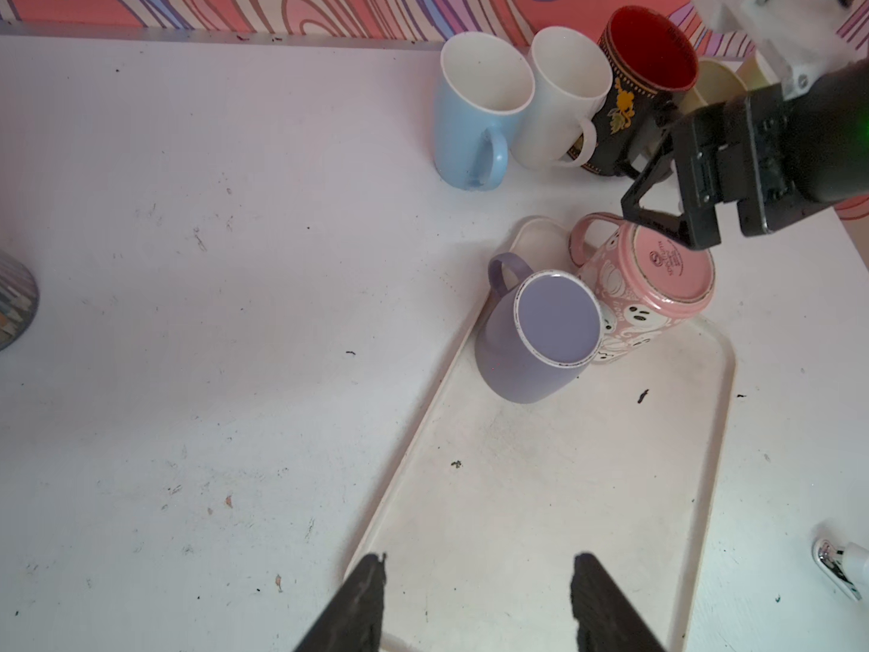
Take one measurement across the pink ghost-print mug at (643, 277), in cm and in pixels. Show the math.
Real span ≈ 9.3 cm
Edges: (591, 289), (713, 262)
Span in the image = √((713 − 591)² + (289 − 262)²) = 125 px
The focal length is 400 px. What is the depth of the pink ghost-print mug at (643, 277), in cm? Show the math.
Depth = focal length × real span / span in the image = 400 × 9.3 / 125 = 29.8 cm
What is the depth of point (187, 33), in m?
0.408
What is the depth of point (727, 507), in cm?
38.8
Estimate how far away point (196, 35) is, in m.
0.409
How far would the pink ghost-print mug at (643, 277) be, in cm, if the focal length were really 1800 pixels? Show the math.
Depth = focal length × real span / span in the image = 1800 × 9.3 / 125 = 133.9 cm
